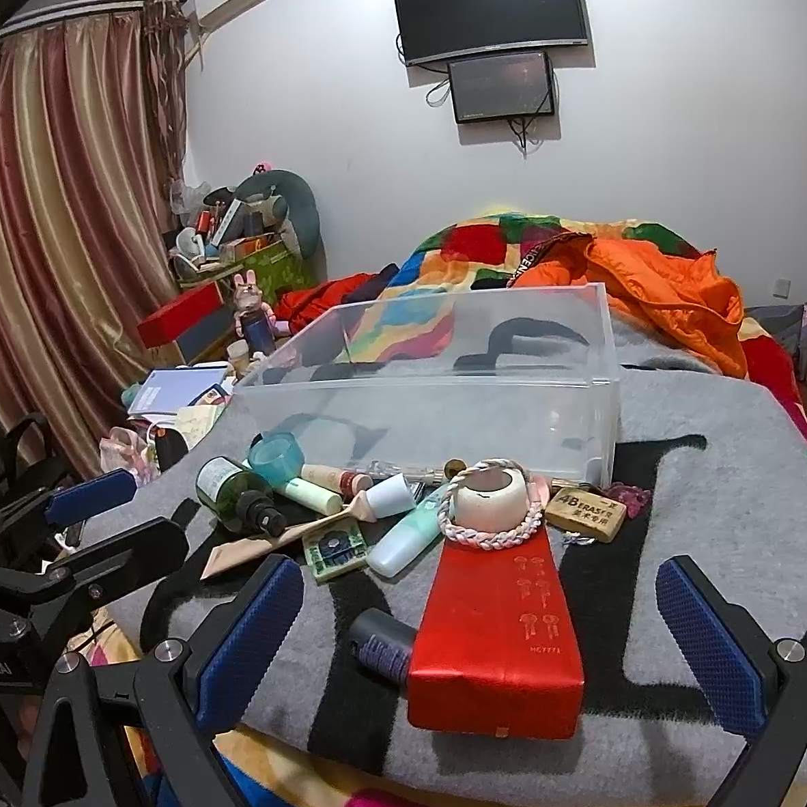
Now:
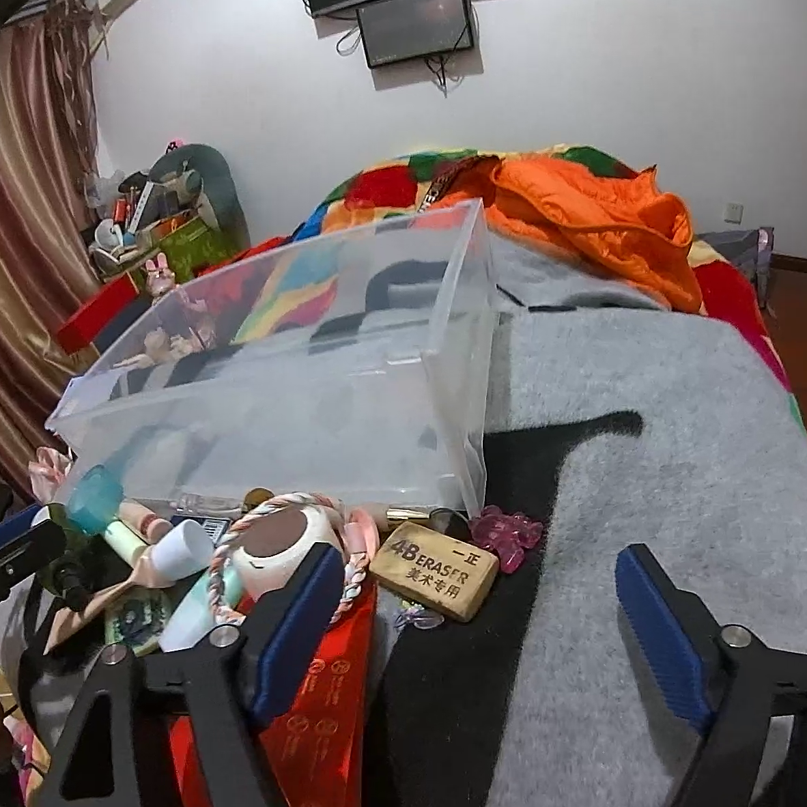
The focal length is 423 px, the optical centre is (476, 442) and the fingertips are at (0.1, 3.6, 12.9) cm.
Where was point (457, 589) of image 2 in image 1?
[605, 521]
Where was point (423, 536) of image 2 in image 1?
[580, 493]
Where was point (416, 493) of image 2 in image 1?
[567, 473]
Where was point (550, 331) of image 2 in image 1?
[644, 383]
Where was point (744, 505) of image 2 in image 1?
[766, 492]
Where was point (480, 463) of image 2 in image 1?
[612, 456]
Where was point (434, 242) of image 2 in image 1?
[553, 307]
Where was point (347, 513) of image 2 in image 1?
[531, 476]
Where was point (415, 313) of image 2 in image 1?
[541, 359]
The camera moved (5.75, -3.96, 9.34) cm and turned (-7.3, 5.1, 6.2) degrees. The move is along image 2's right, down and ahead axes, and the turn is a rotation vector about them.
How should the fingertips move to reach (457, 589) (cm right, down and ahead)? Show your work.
In image 1: (605, 521)
Lens distortion: small
Without the rotation = (605, 521) rotated by (7.3, -5.1, -6.2) degrees = (568, 453)
Shift in y = 453 - 589 = -136 px
Pixels from centre = 453 - 442 = 11 px
Depth = (focal length * move down - pixels from centre * move ahead) / shift = (423 * (-3.96) - 11 * 9.34) / (-136) = (-1675.08 - 102.74) / (-136) = -1777.82 / (-136) = 13.1 cm
Right of the camera ≈ -0.6 cm
Down from the camera ≈ 4.8 cm
From the fingertips = (right, down, depth) - fingertips = (-0.6, 4.8, 13.1) - (0.1, 3.6, 12.9) = (-0.7, 1.2, 0.2) cm
Is that point where the fingertips would close? maybe
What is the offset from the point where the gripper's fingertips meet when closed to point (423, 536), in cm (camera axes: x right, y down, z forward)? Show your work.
In image 1: (580, 493)
Lens distortion: small
Without the rotation = (580, 493) rotated by (7.3, -5.1, -6.2) degrees = (542, 429)
Shift in x = 542 - 423 = 119 px
Pixels from centre = 542 - 476 = 66 px
Depth = (focal length * move right - pixels from centre * move ahead) / shift = (423 * 5.75 - 66 * 9.34) / 119 = (2432.25 - 616.44) / 119 = 1815.81 / 119 = 15.3 cm
Right of the camera = (x - centre x) * depth / focal length = (423 - 476) * 15.3 / 423 = -1.9 cm
Down from the camera = (y - centre y) * depth / focal length = (536 - 442) * 15.3 / 423 = 3.4 cm
From the fingertips = (right, down, depth) - fingertips = (-1.9, 3.4, 15.3) - (0.1, 3.6, 12.9) = (-2.0, -0.2, 2.4) cm
Is that point where the fingertips would close? no
